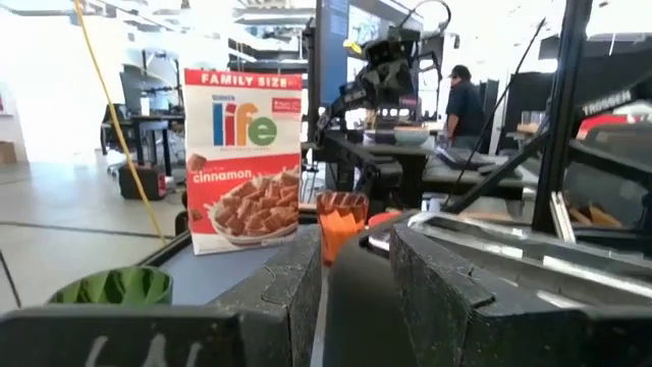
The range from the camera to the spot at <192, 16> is 481.0 centimetres.
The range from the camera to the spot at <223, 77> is 52.2 centimetres.
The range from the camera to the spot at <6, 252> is 240.5 centimetres.
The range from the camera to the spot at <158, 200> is 373.0 centimetres.
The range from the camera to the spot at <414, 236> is 9.5 centimetres.
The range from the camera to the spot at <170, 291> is 27.7 centimetres.
